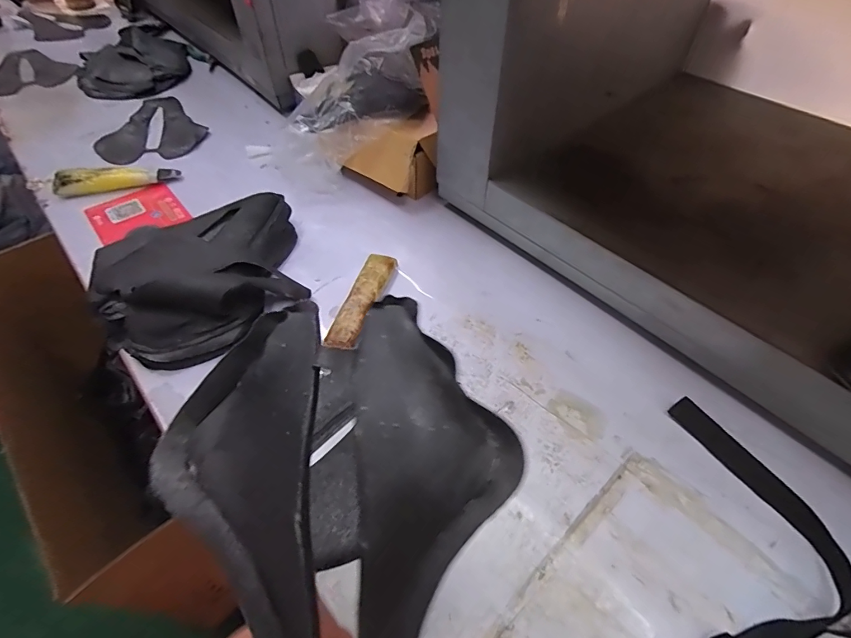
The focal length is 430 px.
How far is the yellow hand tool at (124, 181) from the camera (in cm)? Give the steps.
Edges: (51, 185), (180, 171)
Actual size across the line of sight ≈ 19.8 cm
Size in pixels = √((180 − 51)² + (185 − 171)²) = 130 px
Distance = focal length × actual size ÷ size in pixels = 430 × 19.8 ÷ 130 = 65.5 cm
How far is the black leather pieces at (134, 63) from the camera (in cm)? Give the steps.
Edges: (77, 75), (190, 63)
Actual size across the line of sight ≈ 22.9 cm
Size in pixels = √((190 − 77)² + (75 − 63)²) = 114 px
Distance = focal length × actual size ÷ size in pixels = 430 × 22.9 ÷ 114 = 86.4 cm
